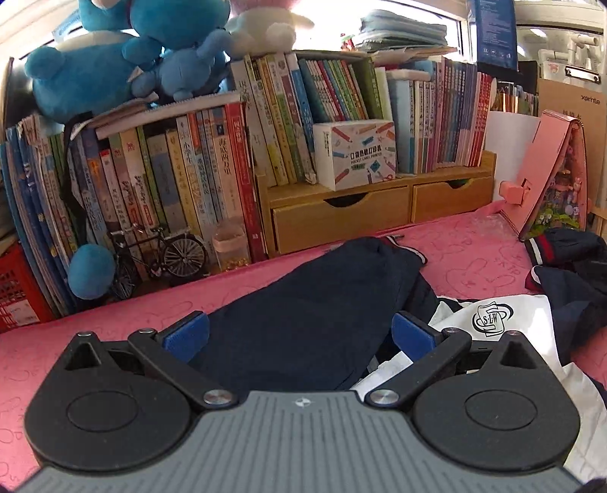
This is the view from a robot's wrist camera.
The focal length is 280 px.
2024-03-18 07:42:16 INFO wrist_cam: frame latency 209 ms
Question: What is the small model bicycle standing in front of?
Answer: The model bicycle is standing in front of a row of upright books.

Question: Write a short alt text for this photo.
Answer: A robot gripper facing navy and white clothes on a pink surface, with books and plush toys behind.

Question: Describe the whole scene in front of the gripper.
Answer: A pink patterned surface holds dark navy and white clothing, with a black and grey gripper in the foreground. Behind the clothes are rows of books, a wooden unit with two drawers, and a small model bicycle. Blue plush toys are piled on top of the books at the upper left.

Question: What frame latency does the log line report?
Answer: 209 ms

Question: Which object lies further away from the lens, the point near [113, 315] or the wooden two-drawer shelf near [379, 211]?
Answer: wooden two-drawer shelf

